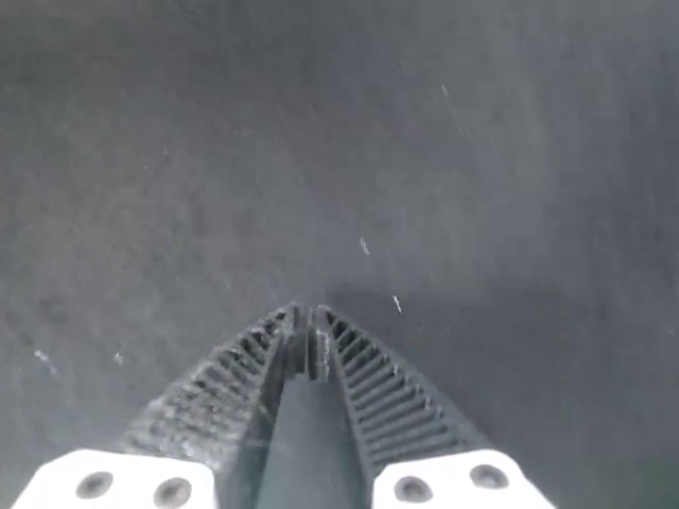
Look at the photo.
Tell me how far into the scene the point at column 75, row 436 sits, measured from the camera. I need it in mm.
About 137 mm from the camera.
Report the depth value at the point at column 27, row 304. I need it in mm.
Approximately 141 mm.
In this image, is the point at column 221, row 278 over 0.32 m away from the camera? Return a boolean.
false
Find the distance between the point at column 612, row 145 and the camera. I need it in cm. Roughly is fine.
Depth: 14 cm.
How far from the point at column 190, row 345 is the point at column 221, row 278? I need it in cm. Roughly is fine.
~2 cm
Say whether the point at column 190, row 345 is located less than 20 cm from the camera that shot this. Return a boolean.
true
